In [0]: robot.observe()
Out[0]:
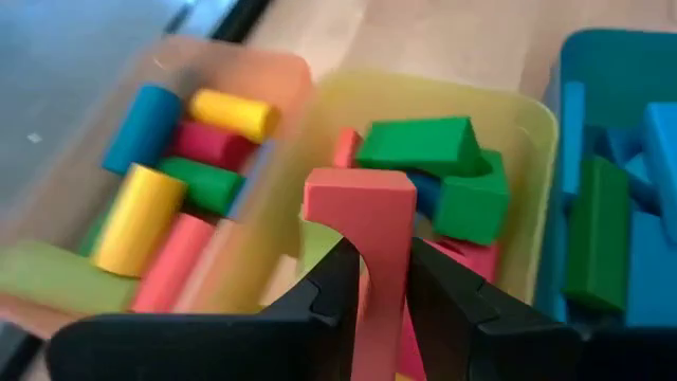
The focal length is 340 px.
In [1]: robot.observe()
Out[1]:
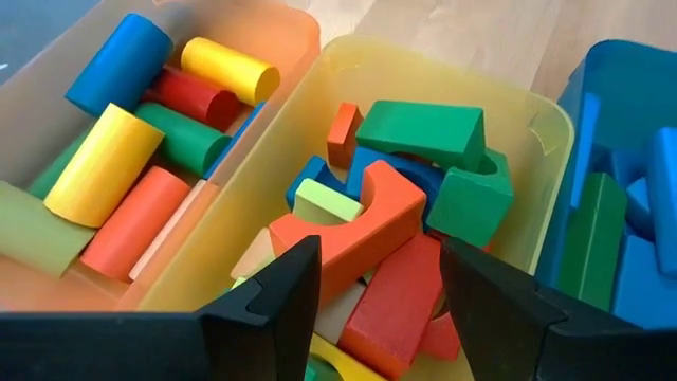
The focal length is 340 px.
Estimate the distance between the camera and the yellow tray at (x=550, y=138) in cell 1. 6.4 inches
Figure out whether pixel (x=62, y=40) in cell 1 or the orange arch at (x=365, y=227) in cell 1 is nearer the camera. the orange arch at (x=365, y=227) in cell 1
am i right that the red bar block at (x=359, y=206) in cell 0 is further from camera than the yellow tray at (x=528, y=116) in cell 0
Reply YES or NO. NO
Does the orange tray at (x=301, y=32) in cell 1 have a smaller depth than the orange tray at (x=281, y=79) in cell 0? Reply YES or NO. YES
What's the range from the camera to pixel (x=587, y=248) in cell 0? 6.3 inches
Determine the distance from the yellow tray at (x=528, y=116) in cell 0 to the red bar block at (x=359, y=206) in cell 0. 5.2 inches
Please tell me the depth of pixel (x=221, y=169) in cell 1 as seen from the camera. 5.8 inches
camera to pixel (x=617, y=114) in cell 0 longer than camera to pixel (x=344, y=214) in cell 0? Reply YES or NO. YES
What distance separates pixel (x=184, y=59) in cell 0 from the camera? 9.5 inches
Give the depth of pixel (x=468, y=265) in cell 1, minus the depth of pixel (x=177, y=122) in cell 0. -5.9 inches
